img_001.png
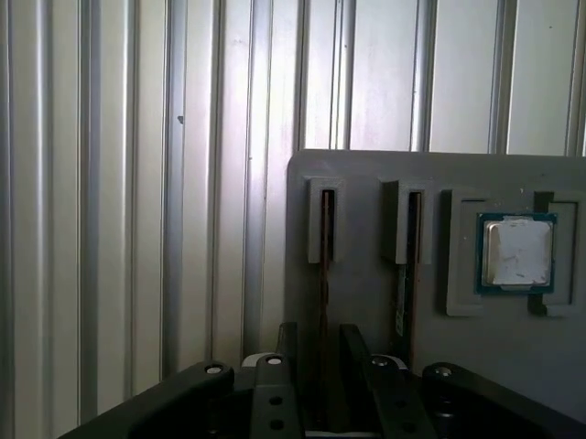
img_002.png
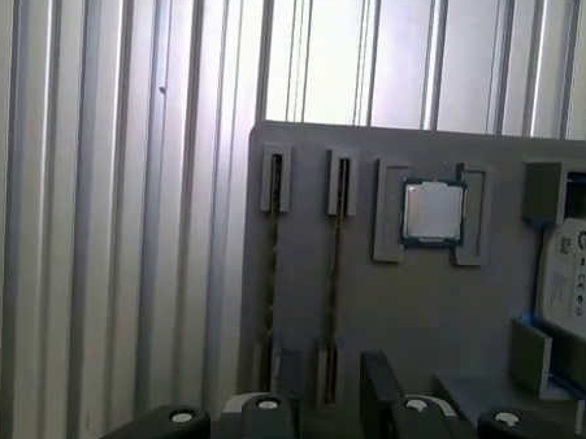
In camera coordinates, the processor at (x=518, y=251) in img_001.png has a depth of 6.3 inches.
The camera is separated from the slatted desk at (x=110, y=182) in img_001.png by 6.7 inches.
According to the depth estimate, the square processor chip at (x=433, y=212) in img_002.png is 11.1 inches from the camera.
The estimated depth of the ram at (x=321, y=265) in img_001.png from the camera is 6.2 inches.
